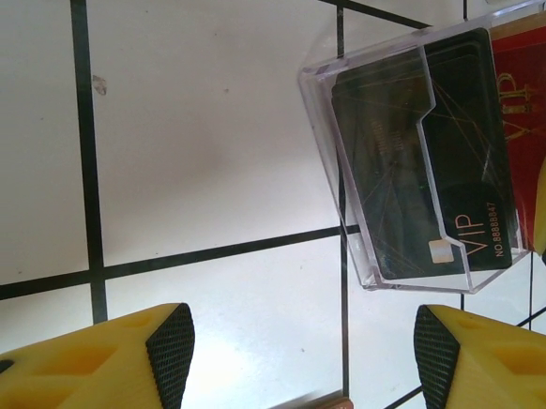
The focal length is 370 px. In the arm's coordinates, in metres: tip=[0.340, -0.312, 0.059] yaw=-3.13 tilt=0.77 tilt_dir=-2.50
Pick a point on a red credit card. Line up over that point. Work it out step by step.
Red credit card: pixel (537, 62)
Spot straight below the gripper: (217, 277)
Offset right in the image ~ 0.099 m
Offset up in the image ~ 0.079 m
Image right, in the arm's axes = (cos(yaw), sin(yaw)) = (cos(-3.13), sin(-3.13)) = (-1.000, -0.012)
Image up, in the arm's axes = (-sin(yaw), cos(yaw)) = (0.012, -1.000)
Move = offset right * image right + offset up * image up = 0.099 * (-1.000, -0.012) + 0.079 * (0.012, -1.000) = (-0.098, -0.080) m
New position = tip + move = (0.340, -0.312) + (-0.098, -0.080) = (0.242, -0.392) m
Length of the move = sqrt((-0.098)**2 + (-0.080)**2) = 0.127 m
Already lined up (within 0.02 m)? 0.127 >= 0.02, so no
